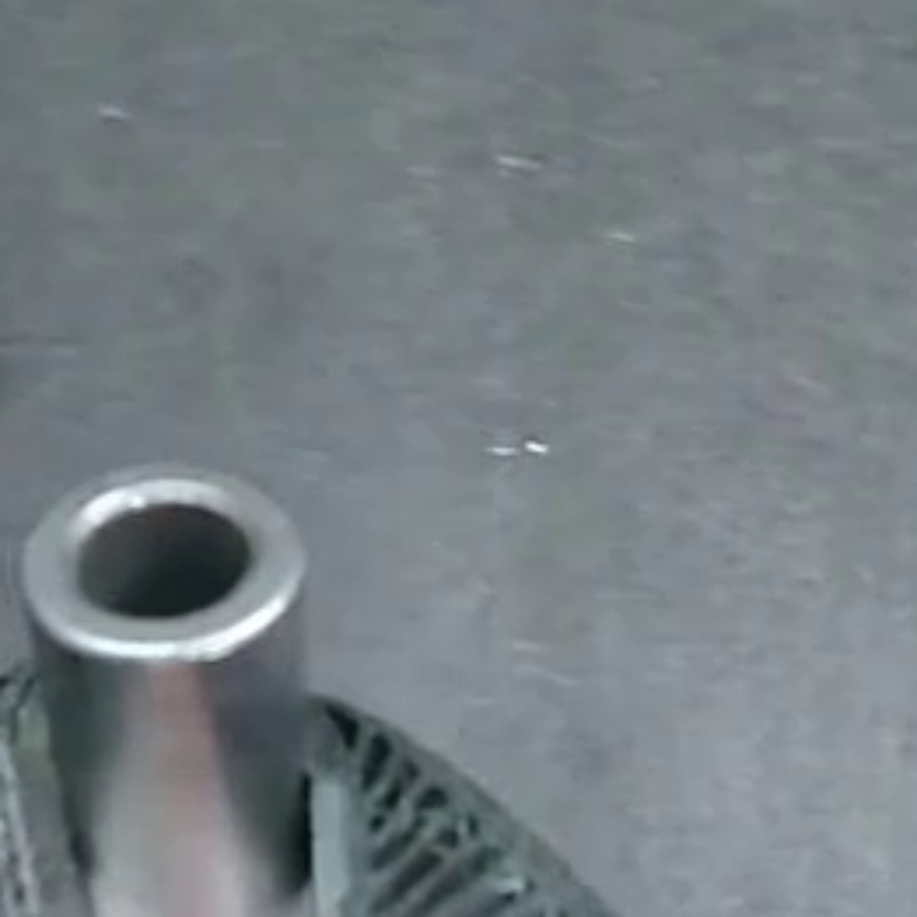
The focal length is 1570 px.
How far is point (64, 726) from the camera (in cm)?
11.1
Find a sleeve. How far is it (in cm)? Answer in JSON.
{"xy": [166, 670], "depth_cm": 10.1}
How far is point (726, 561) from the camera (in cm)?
19.8
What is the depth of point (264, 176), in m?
0.183
